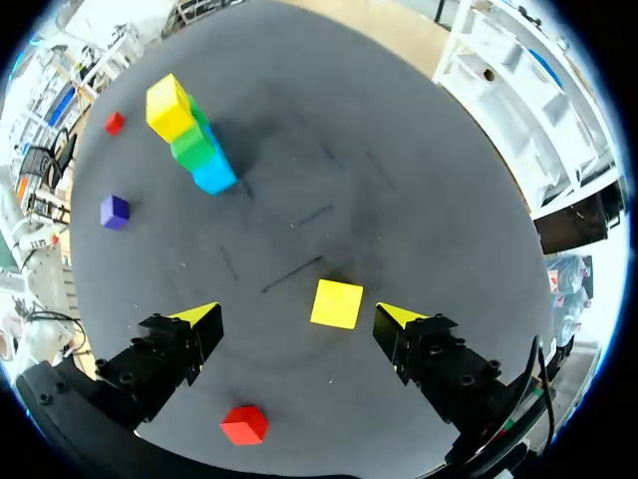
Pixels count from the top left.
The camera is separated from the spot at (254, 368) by 15 centimetres.
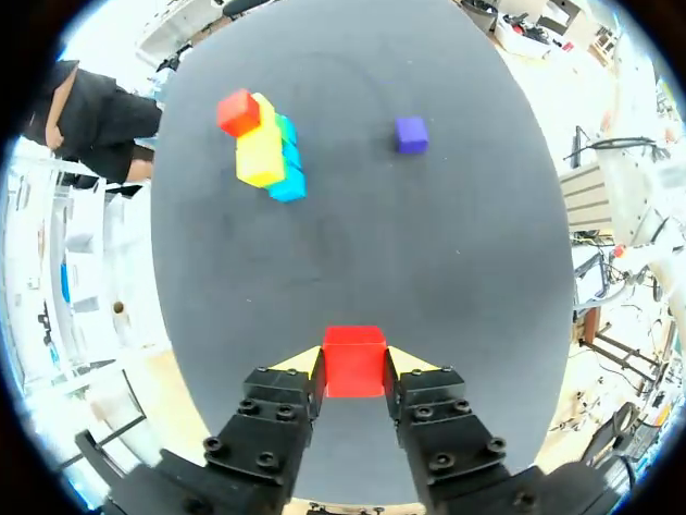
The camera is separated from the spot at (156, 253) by 32 centimetres.
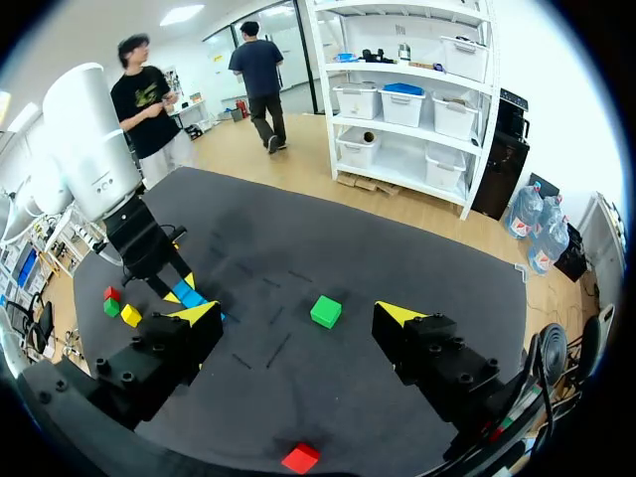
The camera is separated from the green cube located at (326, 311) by 25 centimetres.
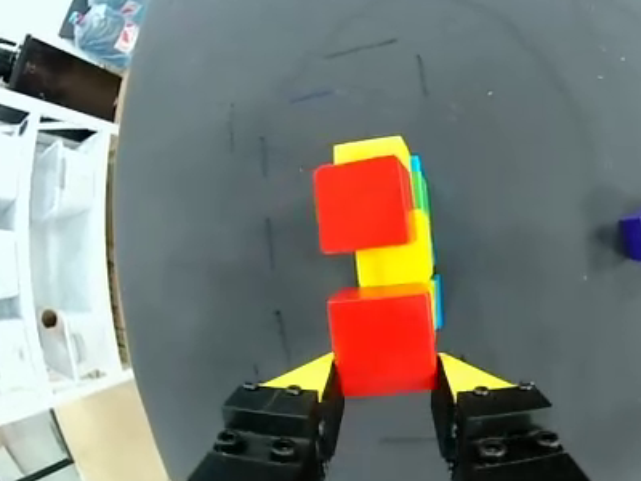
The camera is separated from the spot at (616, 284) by 16 centimetres.
